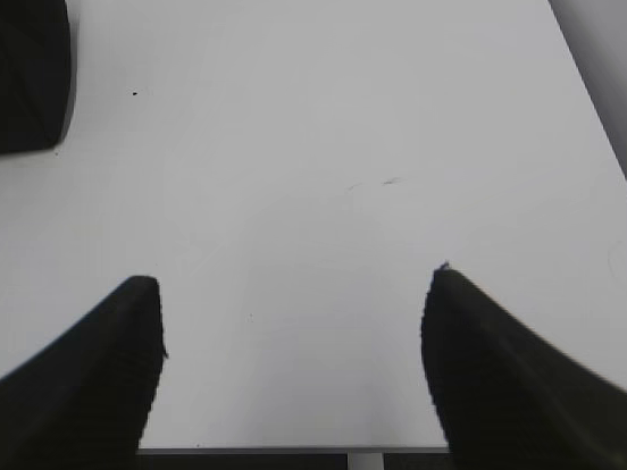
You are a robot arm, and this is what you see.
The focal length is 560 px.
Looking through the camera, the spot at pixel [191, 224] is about 37.7 centimetres away.
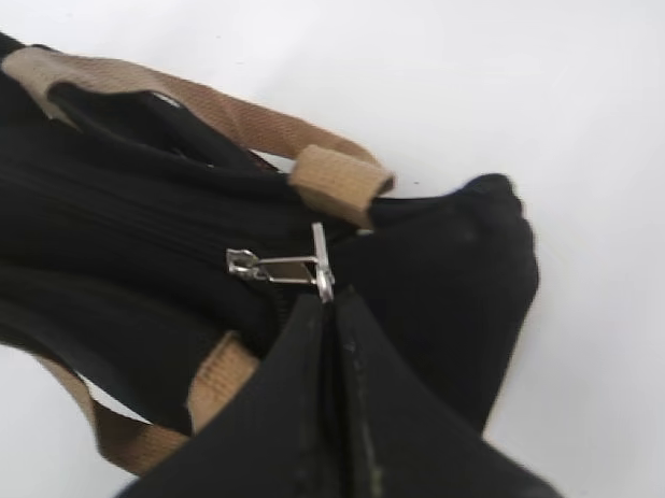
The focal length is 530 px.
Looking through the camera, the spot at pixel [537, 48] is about 32.5 centimetres away.
